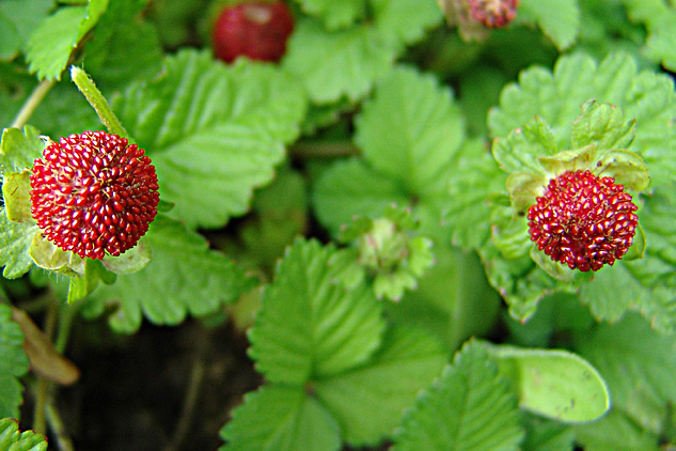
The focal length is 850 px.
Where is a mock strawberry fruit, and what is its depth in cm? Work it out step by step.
Pixel: (94, 193)
Opposite edges: (31, 175), (156, 212)
Apparent size = √((156 - 31)² + (212 - 175)²) = 130 px
Real size ≈ 1.1 cm
Distance = focal length × real size / apparent size = 850 × 1.1 / 130 = 7.2 cm
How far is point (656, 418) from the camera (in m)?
0.101
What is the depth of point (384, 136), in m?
0.108
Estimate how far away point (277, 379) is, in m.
0.096
